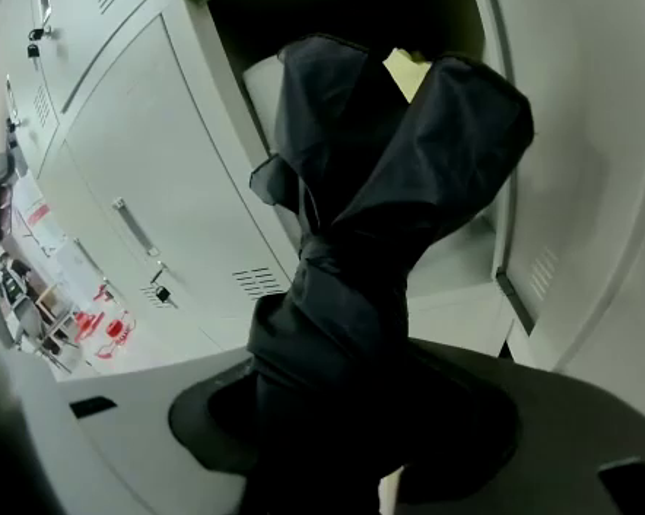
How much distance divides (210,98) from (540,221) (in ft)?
1.16

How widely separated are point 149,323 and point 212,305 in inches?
12.70

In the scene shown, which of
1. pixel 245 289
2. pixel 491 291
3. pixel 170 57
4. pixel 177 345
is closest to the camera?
pixel 170 57

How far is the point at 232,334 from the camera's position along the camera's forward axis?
0.45m

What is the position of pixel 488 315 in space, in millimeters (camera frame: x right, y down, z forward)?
(265, 102, 303)

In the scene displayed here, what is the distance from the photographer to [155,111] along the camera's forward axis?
0.20 m

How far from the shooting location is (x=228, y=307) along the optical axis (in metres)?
0.39

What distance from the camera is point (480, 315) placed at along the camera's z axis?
1.000 ft

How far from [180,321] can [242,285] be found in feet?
0.88

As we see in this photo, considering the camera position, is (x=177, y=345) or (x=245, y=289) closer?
(x=245, y=289)

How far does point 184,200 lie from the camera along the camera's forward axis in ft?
0.89

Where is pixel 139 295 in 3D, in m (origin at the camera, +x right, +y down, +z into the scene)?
(-0.437, 0.102, 0.454)

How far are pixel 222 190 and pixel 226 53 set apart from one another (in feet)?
0.53

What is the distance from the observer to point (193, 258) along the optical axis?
33.1 cm

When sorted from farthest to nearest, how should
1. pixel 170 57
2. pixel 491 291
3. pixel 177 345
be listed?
pixel 177 345 → pixel 491 291 → pixel 170 57

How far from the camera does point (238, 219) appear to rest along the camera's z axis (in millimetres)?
271

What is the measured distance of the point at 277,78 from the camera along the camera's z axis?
0.19 m

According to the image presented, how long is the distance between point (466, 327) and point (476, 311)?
0.04 metres

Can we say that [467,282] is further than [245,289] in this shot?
No

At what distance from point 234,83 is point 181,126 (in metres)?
0.08

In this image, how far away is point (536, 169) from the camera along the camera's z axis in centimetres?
13.3

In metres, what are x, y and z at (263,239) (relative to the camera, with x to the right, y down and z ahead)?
(-0.076, -0.022, 0.279)
